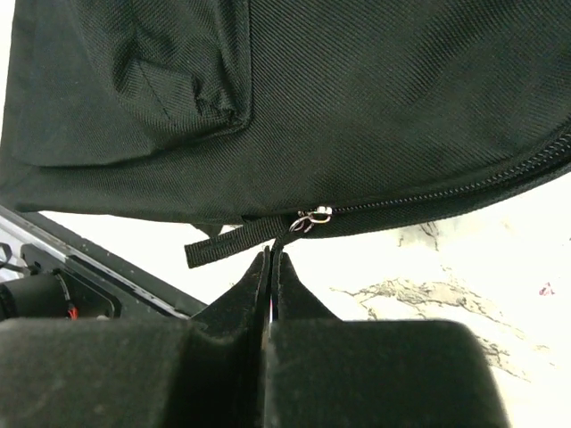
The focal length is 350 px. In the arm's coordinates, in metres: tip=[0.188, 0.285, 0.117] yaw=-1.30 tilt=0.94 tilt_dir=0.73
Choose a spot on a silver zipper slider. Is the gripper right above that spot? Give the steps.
Silver zipper slider: pixel (314, 215)
Going straight down, the gripper lands at: (358, 236)
Gap right in the image: about 0.020 m, after correcting for the viewing angle (in raw pixels, the point is left of the landing spot)
Gap up in the image: about 0.020 m
Image right, in the arm's axes = (cos(yaw), sin(yaw)) = (cos(-1.30), sin(-1.30)) = (0.267, -0.964)
Image up, in the arm's axes = (-sin(yaw), cos(yaw)) = (0.964, 0.267)
Move = gap right * image right + gap up * image up = 0.020 * (0.267, -0.964) + 0.020 * (0.964, 0.267) = (0.025, -0.014) m
Target = tip + move = (0.188, 0.285) + (0.025, -0.014) = (0.213, 0.271) m
Distance to move = sqrt(0.025^2 + (-0.014)^2) = 0.029 m
Lined up (within 0.02 m)? 0.029 >= 0.02, so no
